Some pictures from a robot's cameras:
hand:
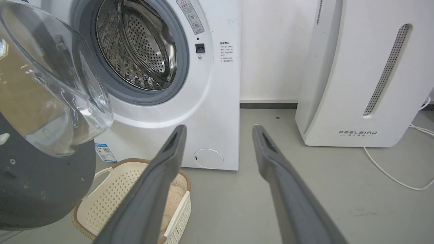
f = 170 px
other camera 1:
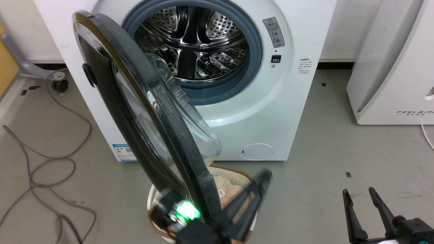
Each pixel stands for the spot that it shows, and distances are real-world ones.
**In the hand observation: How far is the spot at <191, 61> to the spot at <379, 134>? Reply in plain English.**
About 30.8 inches.

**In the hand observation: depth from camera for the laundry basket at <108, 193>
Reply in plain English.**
Estimated at 21.2 inches.

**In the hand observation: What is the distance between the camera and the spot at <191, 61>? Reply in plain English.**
Depth: 17.4 inches.

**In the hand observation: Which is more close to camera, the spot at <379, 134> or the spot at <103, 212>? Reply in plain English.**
The spot at <103, 212> is nearer.

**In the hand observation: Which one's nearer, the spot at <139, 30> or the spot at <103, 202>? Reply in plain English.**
The spot at <103, 202>.

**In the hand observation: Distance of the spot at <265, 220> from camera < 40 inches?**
Yes.

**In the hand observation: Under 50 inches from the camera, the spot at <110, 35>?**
Yes.

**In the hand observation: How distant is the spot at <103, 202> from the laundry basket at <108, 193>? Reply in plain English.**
Looks like 1.2 inches.

